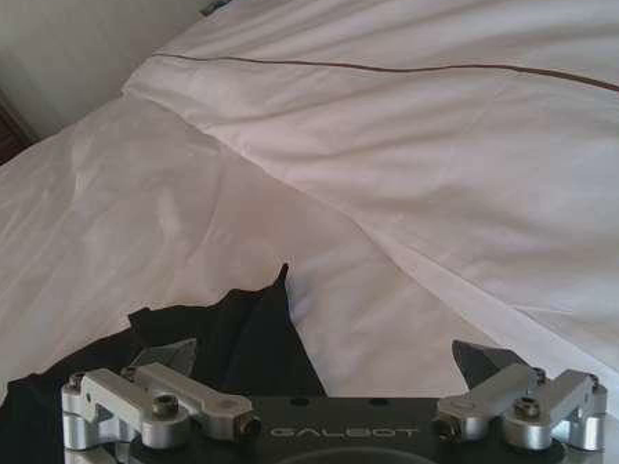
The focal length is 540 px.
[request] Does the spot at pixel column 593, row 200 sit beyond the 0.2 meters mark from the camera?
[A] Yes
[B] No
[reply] A
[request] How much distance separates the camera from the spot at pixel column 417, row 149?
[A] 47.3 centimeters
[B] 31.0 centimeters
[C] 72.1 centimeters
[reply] A
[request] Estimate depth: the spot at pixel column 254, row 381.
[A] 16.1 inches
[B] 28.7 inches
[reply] A
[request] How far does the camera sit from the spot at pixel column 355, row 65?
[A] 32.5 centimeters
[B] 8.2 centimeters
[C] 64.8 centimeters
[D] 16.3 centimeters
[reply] C
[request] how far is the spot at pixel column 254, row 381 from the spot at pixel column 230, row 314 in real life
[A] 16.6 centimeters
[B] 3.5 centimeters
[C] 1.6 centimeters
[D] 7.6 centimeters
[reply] D
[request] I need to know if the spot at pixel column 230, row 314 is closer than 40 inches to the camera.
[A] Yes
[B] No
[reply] A
